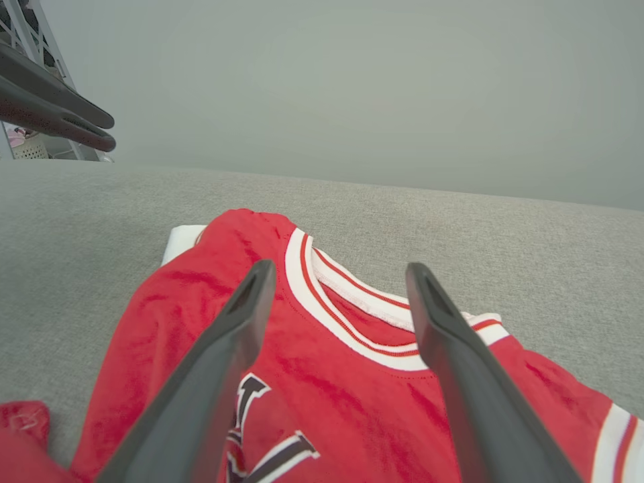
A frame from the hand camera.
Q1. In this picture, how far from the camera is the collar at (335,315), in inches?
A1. 8.1 in, roughly.

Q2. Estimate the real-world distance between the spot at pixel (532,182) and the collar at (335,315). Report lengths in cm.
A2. Estimated: 47.8 cm.

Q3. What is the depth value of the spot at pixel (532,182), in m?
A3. Close to 0.520 m.

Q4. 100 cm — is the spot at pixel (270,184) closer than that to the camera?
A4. yes

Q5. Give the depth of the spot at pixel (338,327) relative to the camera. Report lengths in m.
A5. Its depth is about 0.197 m.

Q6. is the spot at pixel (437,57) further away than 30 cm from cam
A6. yes

